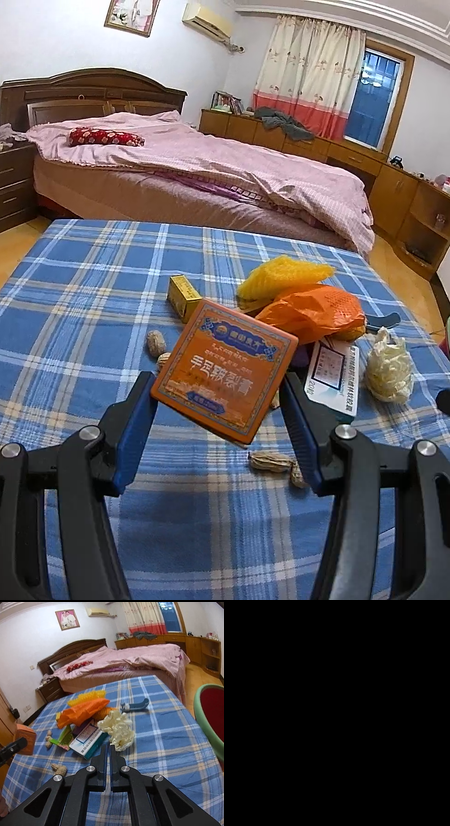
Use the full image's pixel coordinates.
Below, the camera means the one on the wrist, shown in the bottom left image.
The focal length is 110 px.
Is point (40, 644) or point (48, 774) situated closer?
point (48, 774)

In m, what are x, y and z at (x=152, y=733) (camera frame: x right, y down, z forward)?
(0.076, 0.036, 0.191)

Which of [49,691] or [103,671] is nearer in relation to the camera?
[103,671]

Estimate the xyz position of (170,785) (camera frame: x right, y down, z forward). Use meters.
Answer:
(0.041, 0.048, 0.053)

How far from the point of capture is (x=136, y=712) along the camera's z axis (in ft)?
0.825

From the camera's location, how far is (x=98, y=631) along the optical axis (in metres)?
2.466

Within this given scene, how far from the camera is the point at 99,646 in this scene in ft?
8.300

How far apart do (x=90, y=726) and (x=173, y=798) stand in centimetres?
20.5

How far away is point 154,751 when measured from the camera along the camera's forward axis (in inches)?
6.24

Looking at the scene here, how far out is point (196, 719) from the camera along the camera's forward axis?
0.574 feet

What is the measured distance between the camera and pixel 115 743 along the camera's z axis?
0.556 ft

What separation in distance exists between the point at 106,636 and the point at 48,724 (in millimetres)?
3456

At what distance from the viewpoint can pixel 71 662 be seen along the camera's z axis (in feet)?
6.303

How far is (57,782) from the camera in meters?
0.056

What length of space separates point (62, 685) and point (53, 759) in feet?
5.938

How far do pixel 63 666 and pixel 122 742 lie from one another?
2.209 m

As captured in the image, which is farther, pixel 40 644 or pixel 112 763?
pixel 40 644
